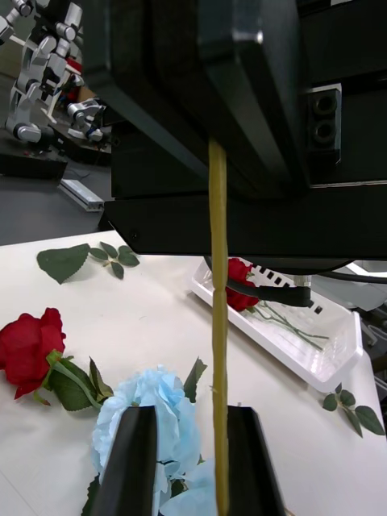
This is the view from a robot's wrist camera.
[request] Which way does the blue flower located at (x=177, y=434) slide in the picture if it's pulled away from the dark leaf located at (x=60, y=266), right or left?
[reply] Right.
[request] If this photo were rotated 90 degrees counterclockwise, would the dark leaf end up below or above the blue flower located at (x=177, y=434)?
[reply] Below.
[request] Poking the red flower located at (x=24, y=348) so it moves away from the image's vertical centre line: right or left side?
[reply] Right.
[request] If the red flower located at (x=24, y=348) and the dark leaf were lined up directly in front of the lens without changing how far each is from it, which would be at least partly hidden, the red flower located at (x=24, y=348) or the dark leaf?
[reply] The dark leaf.
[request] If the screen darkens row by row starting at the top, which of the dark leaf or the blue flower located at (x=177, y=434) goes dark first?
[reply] The dark leaf.
